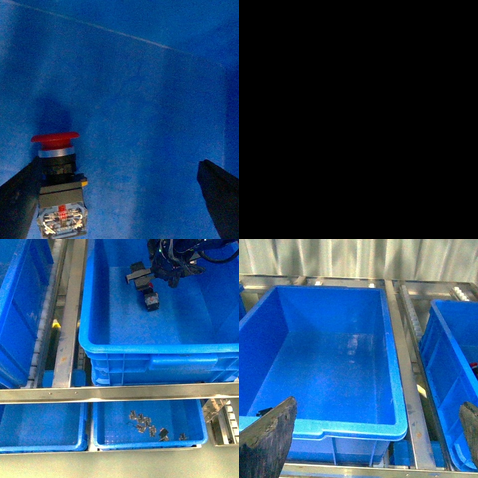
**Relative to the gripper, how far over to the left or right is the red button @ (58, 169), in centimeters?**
Left 4.2 centimeters.

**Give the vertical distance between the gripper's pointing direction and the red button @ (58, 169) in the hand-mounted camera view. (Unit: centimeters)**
Down 3.9 centimeters.

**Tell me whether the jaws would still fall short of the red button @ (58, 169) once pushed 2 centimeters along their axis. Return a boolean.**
True

